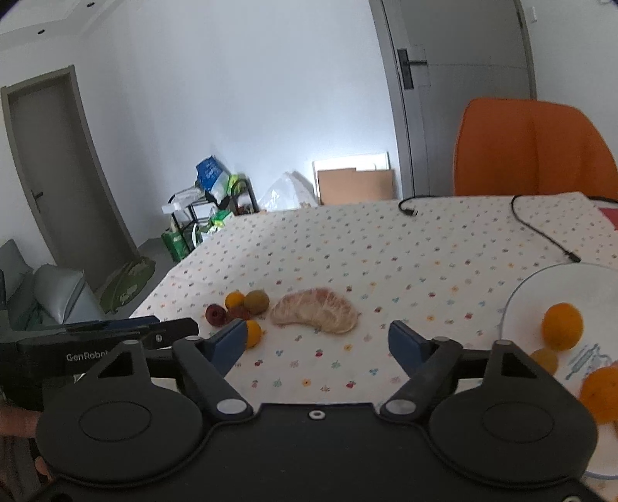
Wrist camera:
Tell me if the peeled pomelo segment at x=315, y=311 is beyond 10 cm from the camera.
Yes.
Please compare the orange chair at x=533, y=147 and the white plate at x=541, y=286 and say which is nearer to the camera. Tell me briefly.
The white plate is in front.
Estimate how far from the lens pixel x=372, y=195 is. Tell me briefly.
It's 163.6 cm away.
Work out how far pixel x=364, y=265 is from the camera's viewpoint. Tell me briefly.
About 34.3 cm from the camera.
